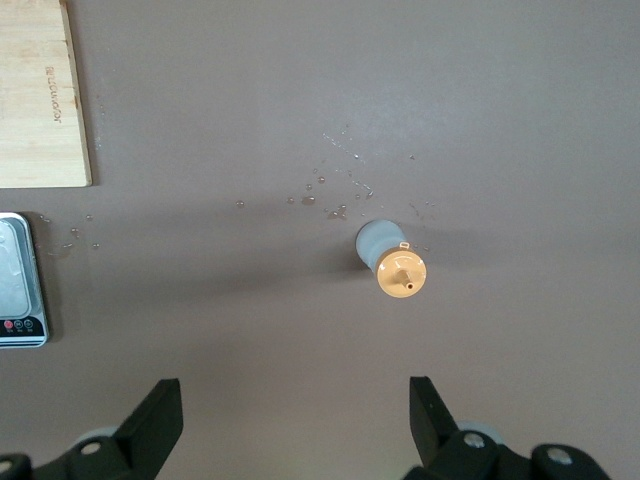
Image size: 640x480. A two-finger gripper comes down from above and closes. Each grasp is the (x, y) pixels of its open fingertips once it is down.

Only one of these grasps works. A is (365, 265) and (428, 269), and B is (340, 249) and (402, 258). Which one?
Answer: A

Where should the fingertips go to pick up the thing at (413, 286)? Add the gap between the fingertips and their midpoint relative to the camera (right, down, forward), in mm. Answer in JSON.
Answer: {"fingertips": [[368, 283], [423, 247]], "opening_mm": 73, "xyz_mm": [83, 27, 438]}

